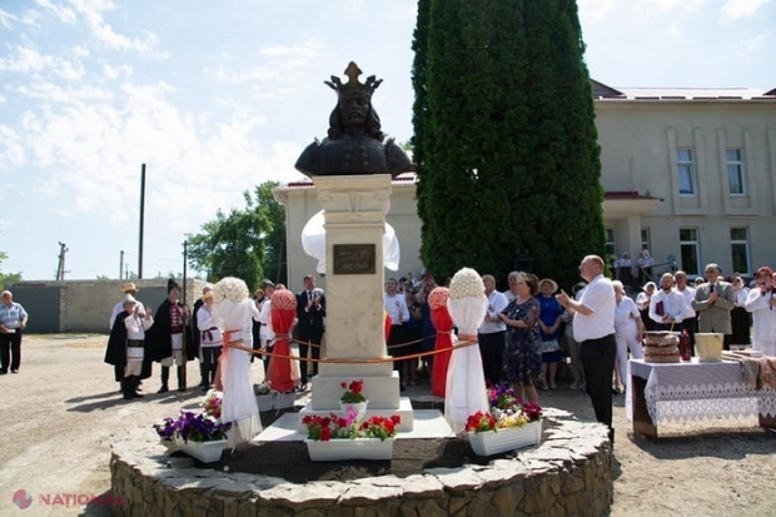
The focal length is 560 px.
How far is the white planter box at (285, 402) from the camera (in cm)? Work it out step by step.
Opposite edges: (272, 399), (295, 399)
Real size ≈ 28.6 cm
Apparent size = 295 − 272 = 23 px
Distance from the camera = focal length × real size ÷ apparent size = 560 × 28.6 ÷ 23 = 696.3 cm
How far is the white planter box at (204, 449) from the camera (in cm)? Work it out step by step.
Opposite edges: (176, 444), (226, 445)
Real size ≈ 39.4 cm
Apparent size = √((226 − 176)² + (445 − 444)²) = 50 px
Distance from the camera = focal length × real size ÷ apparent size = 560 × 39.4 ÷ 50 = 441.3 cm
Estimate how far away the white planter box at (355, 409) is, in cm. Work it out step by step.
Opposite edges: (340, 411), (366, 411)
Real size ≈ 24.1 cm
Apparent size = 366 − 340 = 26 px
Distance from the camera = focal length × real size ÷ apparent size = 560 × 24.1 ÷ 26 = 519.1 cm
